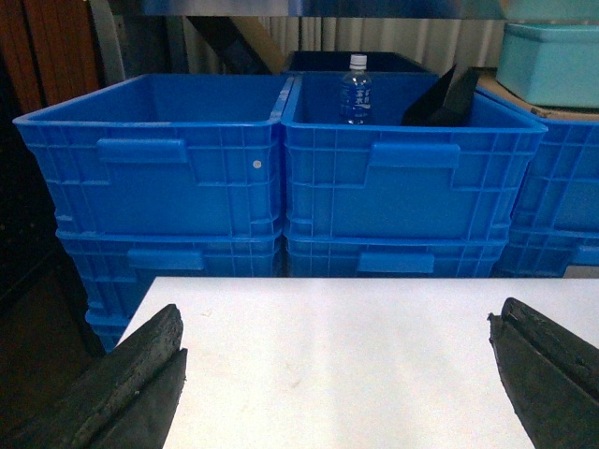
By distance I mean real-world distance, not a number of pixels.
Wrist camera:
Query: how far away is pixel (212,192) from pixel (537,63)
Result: 48.5 centimeters
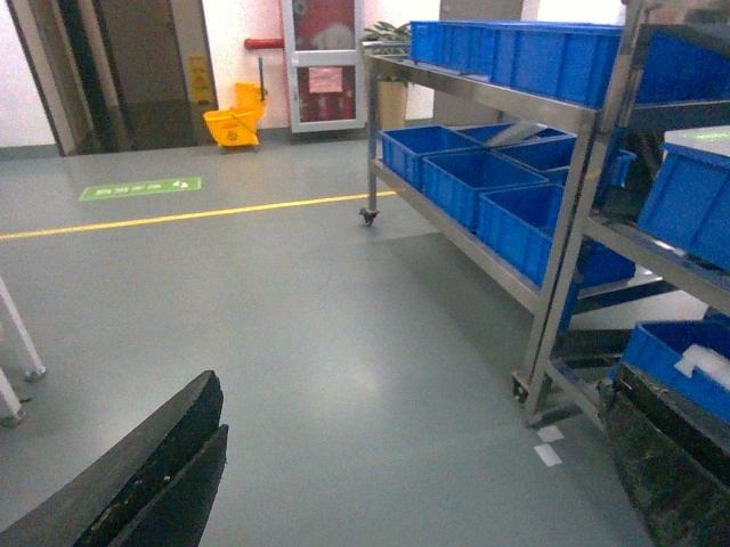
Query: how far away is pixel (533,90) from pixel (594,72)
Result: 21.1 centimeters
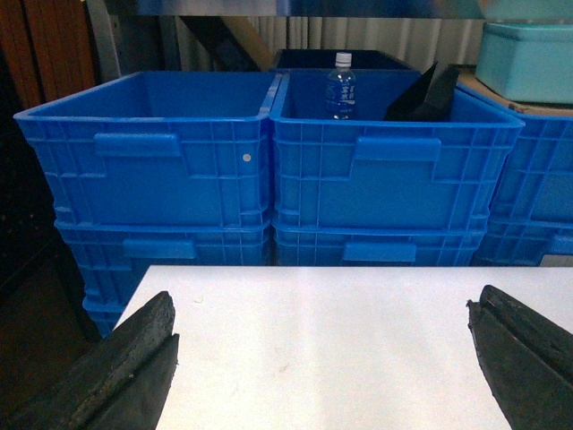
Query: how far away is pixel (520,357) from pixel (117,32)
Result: 83.9 centimeters
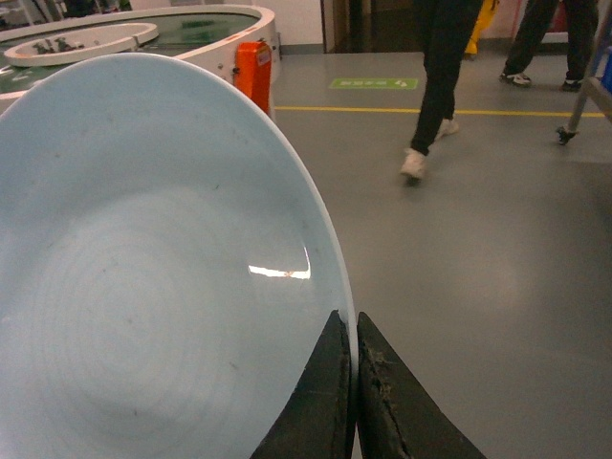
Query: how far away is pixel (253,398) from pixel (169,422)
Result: 3.1 centimeters
